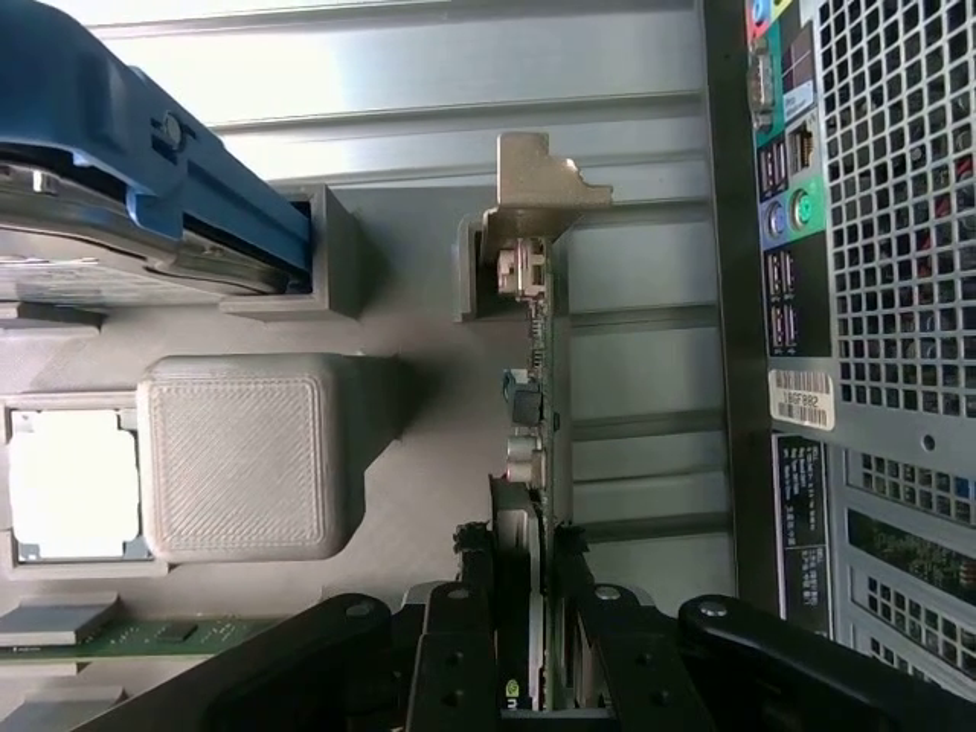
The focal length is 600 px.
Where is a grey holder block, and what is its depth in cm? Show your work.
Location: (260, 446)
Edge pixels: (268, 356), (273, 561)
Apparent span = sqrt((273 - 268)^2 + (561 - 356)^2) = 205 px
Real span ≈ 2.8 cm
Depth = focal length * real span / apparent span = 600 * 2.8 / 205 = 8.2 cm
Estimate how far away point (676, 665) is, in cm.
8.2
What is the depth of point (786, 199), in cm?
19.0
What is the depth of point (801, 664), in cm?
8.5
